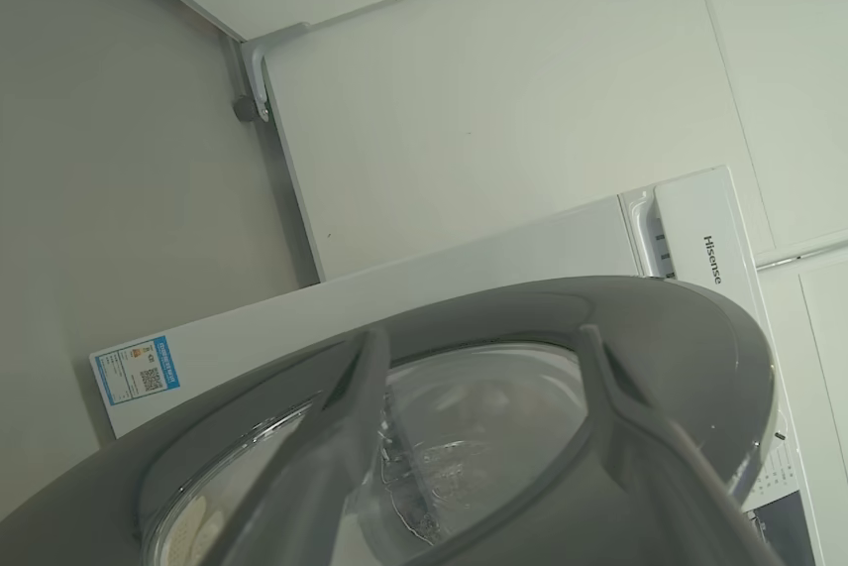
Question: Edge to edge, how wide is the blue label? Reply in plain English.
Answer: About 5.8 centimetres.

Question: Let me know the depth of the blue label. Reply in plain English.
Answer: That's 51.3 centimetres.

